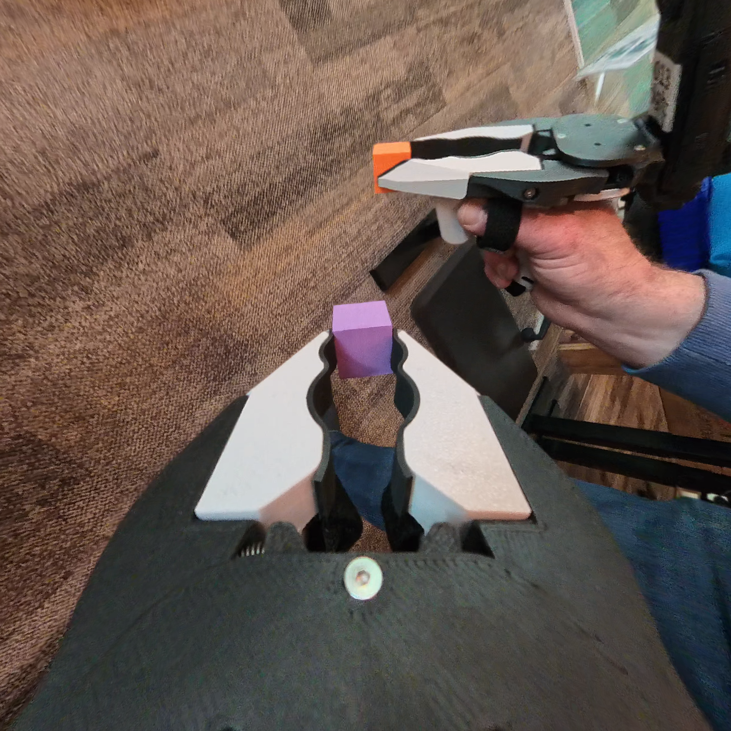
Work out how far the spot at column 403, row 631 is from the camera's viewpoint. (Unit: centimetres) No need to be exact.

4

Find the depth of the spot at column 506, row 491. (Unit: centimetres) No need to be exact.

7

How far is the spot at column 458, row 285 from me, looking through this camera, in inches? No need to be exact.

46

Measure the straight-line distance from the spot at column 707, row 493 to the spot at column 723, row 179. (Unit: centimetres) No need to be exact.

108

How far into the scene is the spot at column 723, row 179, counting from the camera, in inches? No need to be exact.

38

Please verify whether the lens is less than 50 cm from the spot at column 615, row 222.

yes

